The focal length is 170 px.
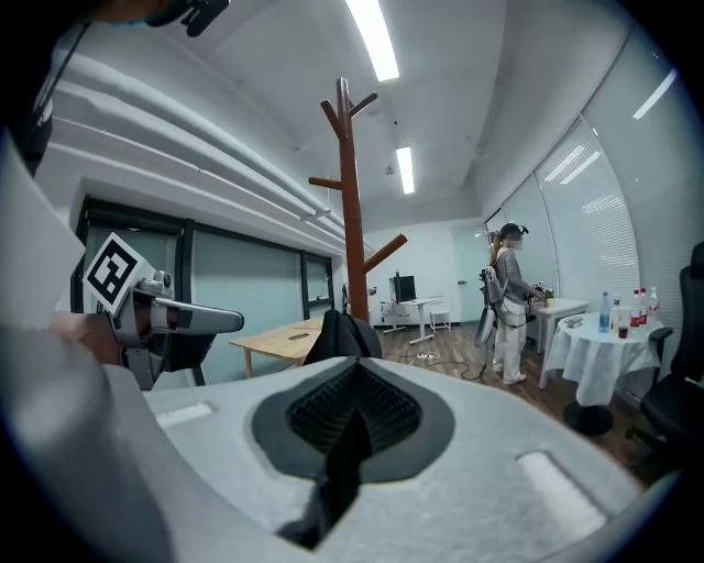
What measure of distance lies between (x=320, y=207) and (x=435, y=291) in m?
3.284

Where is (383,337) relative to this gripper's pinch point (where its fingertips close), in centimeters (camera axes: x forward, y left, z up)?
(347.9, -65.4, -129.0)

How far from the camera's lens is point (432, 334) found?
3151 mm

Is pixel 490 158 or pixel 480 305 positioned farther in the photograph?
pixel 480 305

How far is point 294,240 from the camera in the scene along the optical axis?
220.1cm

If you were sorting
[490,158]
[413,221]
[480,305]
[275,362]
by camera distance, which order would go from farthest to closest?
[413,221], [480,305], [490,158], [275,362]

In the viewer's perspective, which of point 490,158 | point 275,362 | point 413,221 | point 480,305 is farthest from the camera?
point 413,221

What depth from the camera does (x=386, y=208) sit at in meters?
4.376

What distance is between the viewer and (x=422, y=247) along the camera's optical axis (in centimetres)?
397.2

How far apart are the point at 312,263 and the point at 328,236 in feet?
2.008

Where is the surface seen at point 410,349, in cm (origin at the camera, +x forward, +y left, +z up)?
(273.2, -100.0, -127.5)

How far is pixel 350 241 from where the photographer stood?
29.9 cm

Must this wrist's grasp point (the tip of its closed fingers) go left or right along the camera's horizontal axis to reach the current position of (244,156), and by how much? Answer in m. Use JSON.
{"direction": "left", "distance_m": 0.749}

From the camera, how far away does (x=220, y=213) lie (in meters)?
1.216

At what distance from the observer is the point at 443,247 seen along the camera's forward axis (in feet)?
12.399

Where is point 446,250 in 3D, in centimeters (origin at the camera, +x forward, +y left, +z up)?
(376.1, -225.5, 67.8)

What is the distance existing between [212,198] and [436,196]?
463.4 cm

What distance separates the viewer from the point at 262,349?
104.7cm

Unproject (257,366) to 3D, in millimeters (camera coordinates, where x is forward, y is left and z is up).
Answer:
(1749, 1205, -1113)

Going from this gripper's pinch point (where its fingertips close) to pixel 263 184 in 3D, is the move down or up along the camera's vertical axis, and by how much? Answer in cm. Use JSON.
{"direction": "up", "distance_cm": 86.3}

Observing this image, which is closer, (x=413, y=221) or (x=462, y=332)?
(x=462, y=332)

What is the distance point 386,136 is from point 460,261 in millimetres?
3127

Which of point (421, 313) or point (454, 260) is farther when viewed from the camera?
point (454, 260)

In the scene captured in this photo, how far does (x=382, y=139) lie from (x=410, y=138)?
1.656 ft

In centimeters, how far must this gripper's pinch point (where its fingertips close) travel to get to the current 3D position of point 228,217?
179.1

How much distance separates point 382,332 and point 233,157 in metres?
4.031

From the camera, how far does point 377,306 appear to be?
4244 millimetres
